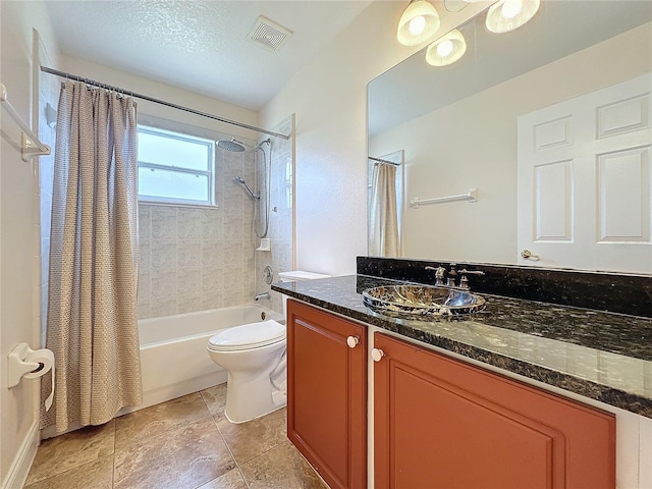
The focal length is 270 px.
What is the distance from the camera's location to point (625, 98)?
0.81m

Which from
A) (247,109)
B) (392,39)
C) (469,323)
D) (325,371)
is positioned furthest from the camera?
(247,109)

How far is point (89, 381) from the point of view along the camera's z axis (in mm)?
1479

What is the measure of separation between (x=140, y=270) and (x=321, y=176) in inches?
67.9

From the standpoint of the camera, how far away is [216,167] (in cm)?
266

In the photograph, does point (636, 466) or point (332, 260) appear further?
point (332, 260)

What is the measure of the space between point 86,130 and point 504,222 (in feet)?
7.33

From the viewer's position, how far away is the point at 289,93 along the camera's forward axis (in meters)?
2.32

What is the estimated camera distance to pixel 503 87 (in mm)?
1099

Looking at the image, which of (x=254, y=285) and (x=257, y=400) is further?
(x=254, y=285)

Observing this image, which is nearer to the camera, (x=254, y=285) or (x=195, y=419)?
(x=195, y=419)

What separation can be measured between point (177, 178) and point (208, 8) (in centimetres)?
141

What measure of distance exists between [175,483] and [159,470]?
137 millimetres

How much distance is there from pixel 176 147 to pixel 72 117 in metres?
1.00

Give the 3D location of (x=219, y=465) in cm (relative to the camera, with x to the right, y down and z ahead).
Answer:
(-51, 106, 131)

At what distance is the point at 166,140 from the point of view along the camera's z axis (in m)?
2.49

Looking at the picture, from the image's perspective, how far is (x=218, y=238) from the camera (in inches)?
105

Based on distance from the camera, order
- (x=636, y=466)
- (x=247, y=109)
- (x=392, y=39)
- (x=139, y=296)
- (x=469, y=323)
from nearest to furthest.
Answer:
1. (x=636, y=466)
2. (x=469, y=323)
3. (x=392, y=39)
4. (x=139, y=296)
5. (x=247, y=109)

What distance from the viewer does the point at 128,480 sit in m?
1.22

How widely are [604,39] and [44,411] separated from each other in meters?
2.88

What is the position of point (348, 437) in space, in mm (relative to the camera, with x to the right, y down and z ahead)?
(80, 670, 942)

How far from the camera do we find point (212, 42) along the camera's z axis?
184cm

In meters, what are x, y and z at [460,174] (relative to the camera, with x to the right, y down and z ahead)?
(0.62, -0.32, 1.24)
